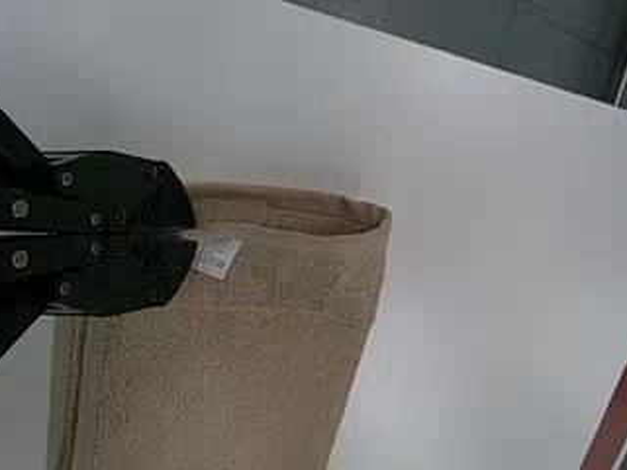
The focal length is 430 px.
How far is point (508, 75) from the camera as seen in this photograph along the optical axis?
0.864 ft

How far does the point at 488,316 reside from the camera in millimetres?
334

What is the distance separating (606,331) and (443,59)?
0.352 m

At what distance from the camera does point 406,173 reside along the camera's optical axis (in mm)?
258

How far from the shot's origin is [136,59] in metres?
0.185

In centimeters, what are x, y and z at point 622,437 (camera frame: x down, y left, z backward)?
(130.4, -198.0, -259.2)

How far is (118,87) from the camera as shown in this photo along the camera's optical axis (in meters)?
0.186

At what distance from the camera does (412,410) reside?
33.7cm

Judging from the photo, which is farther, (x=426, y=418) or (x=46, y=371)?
(x=426, y=418)

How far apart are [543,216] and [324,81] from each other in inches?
8.32

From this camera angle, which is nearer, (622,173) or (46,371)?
(46,371)

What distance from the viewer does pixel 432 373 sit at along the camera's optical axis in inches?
13.00

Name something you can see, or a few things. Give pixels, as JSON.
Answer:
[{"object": "towel", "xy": [236, 373]}]

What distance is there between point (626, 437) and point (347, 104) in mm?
3416

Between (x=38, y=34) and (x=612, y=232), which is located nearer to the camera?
(x=38, y=34)

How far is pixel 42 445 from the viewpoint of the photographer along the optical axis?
0.229 metres

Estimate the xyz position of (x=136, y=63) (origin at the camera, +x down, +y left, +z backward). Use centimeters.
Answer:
(-7.4, 7.6, -18.6)

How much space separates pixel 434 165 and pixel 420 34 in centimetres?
100.7
